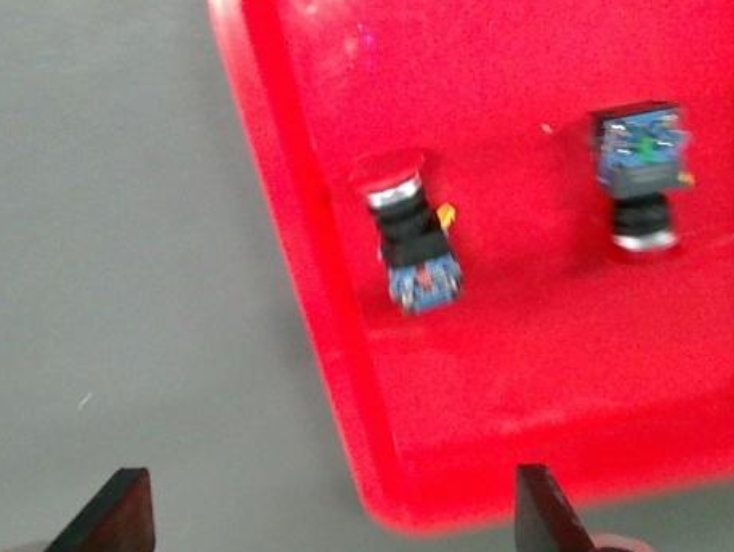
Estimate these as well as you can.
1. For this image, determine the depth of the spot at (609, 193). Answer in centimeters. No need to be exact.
29
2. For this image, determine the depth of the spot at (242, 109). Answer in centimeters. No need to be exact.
27
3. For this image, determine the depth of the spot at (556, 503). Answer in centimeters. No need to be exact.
13
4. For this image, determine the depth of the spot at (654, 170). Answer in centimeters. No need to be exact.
28
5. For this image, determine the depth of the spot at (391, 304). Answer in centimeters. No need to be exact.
33
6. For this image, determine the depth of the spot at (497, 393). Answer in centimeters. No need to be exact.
35
